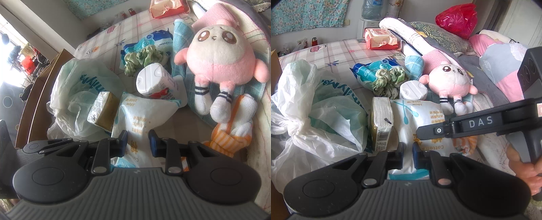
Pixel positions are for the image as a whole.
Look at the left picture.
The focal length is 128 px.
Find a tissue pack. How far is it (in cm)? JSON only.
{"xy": [103, 111], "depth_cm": 17.1}
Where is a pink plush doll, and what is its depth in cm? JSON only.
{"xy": [225, 59], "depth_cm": 10.5}
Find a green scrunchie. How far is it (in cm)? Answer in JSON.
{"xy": [144, 57], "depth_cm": 20.5}
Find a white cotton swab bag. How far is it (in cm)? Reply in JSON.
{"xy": [135, 117], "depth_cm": 13.1}
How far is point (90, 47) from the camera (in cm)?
55.1
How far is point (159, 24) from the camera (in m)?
0.348
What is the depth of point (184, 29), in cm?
18.1
